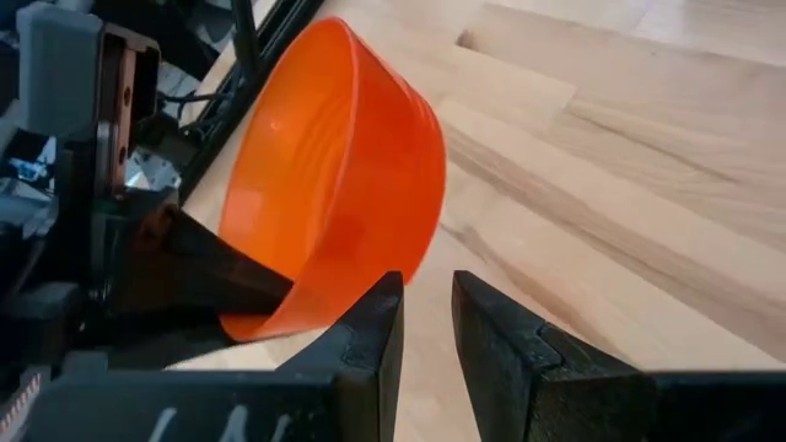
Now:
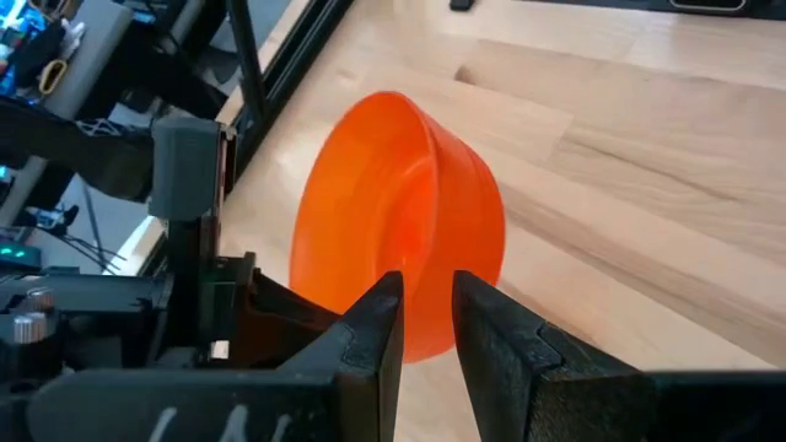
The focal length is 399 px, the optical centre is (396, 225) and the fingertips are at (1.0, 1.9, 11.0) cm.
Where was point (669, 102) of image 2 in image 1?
[675, 77]
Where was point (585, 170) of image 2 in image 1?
[584, 144]
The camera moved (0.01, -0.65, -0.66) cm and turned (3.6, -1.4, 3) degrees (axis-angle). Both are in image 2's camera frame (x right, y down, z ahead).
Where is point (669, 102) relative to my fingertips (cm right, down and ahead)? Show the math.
Same point in image 1: (675, 77)
Lens distortion: small
With the camera's turn undone = (675, 77) rotated by (-3.6, 1.4, -3) degrees = (676, 88)
Disparity in y = 88 - 102 = -14 px
Pixels from centre = 88 - 225 = -137 px
Depth = (focal length * move down - pixels from centre * move ahead) / disparity = (399 * (-0.65) - (-137) * (-0.66)) / (-14) = (-259.35 - 90.42) / (-14) = -349.77 / (-14) = 25.0 cm
Right of the camera ~ 17.4 cm
Down from the camera ~ -7.8 cm
Offset = (right, down, depth) - fingertips = (17.4, -7.8, 25.0) - (1.0, 1.9, 11.0) = (16.4, -9.7, 14.0) cm
If I closed now, would that point be between the fingertips? no
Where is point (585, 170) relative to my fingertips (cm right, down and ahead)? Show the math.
Same point in image 1: (584, 144)
Lens distortion: small
With the camera's turn undone = (584, 144) rotated by (-3.6, 1.4, -3) degrees = (590, 159)
Disparity in y = 159 - 170 = -11 px
Pixels from centre = 159 - 225 = -66 px
Depth = (focal length * move down - pixels from centre * move ahead) / disparity = (399 * (-0.65) - (-66) * (-0.66)) / (-11) = (-259.35 - 43.56) / (-11) = -302.91 / (-11) = 27.5 cm
Right of the camera = (x - centre x) * depth / focal length = (585 - 396) * 27.5 / 399 = 13.0 cm
Down from the camera = (y - centre y) * depth / focal length = (170 - 225) * 27.5 / 399 = -3.8 cm
Offset = (right, down, depth) - fingertips = (13.0, -3.8, 27.5) - (1.0, 1.9, 11.0) = (12.0, -5.7, 16.5) cm
If I closed now, would that point be between the fingertips? no
